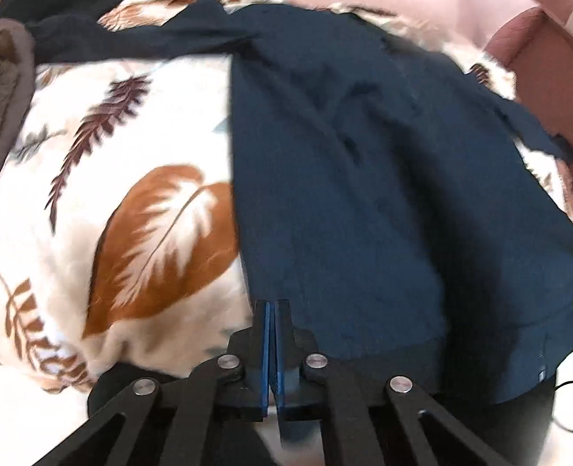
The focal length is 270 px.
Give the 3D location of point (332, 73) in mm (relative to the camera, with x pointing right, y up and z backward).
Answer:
(52, 176, -263)

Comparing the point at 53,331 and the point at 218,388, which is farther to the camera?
the point at 53,331

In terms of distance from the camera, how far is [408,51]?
1.219 feet

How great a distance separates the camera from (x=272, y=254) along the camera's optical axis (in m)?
0.186

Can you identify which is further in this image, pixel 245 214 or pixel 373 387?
pixel 245 214

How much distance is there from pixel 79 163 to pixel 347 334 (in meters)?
0.266

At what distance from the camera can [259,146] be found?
0.720ft

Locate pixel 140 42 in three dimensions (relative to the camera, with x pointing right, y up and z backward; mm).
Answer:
(-177, 239, -242)

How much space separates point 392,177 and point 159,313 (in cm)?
21.8

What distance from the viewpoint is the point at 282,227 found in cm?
19.3

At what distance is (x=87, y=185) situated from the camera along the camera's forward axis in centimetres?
18.6

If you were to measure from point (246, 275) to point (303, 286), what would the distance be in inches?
1.53

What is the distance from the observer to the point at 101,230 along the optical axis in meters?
0.176

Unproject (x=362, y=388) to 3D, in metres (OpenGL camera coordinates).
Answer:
(0.023, -0.046, -0.069)

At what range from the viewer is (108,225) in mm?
178

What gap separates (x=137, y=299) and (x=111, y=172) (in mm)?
113

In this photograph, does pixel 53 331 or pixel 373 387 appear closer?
pixel 373 387

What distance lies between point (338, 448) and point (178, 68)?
1.191 feet

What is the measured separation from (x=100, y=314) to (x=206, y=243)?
0.097m

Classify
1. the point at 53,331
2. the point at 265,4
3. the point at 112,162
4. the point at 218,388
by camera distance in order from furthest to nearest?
1. the point at 265,4
2. the point at 112,162
3. the point at 53,331
4. the point at 218,388

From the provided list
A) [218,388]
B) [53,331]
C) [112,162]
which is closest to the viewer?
[218,388]

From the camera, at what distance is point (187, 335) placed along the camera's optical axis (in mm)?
168

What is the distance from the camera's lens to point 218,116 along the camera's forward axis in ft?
0.822
